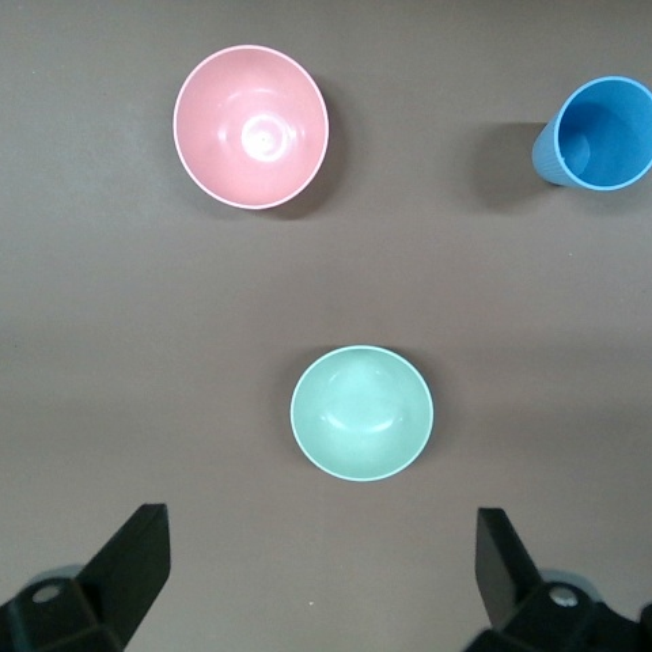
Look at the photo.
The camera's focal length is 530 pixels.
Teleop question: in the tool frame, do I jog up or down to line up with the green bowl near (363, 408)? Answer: down
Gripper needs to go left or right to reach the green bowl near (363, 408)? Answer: right
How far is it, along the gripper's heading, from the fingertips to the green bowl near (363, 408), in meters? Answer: 0.379 meters
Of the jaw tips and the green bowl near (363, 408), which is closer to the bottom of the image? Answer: the jaw tips
